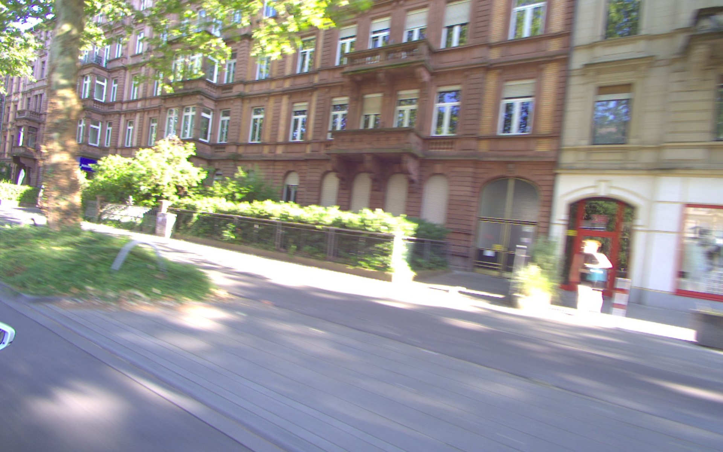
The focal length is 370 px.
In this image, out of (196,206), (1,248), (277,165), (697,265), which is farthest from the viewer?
(277,165)

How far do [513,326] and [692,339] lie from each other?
3745 millimetres

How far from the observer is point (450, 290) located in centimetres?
1028

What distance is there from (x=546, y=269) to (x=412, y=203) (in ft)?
24.5

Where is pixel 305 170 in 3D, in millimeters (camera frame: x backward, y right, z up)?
(-20385, -3153, 3485)

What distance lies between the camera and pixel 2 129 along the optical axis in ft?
151

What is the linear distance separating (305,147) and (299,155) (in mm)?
608

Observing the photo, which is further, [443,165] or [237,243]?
[443,165]

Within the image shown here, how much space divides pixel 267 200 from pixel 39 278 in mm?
11805

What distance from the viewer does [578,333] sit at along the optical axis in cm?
690

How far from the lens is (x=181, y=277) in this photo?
6.27 metres

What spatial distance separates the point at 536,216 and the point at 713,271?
545 cm

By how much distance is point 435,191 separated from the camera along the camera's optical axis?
1639cm

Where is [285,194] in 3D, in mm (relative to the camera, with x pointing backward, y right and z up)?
(-21460, -4477, 2334)

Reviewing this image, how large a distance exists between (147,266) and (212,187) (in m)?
15.0

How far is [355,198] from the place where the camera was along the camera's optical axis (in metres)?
18.6

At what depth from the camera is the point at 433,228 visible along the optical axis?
45.9 ft

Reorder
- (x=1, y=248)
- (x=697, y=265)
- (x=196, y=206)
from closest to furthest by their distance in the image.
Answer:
(x=1, y=248) → (x=697, y=265) → (x=196, y=206)

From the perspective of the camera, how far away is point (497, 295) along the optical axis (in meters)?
10.4

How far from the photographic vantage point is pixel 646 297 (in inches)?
479

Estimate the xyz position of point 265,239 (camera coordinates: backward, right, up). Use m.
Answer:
(-13.67, -3.59, -0.12)

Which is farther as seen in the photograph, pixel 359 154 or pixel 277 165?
pixel 277 165

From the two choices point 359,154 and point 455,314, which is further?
point 359,154
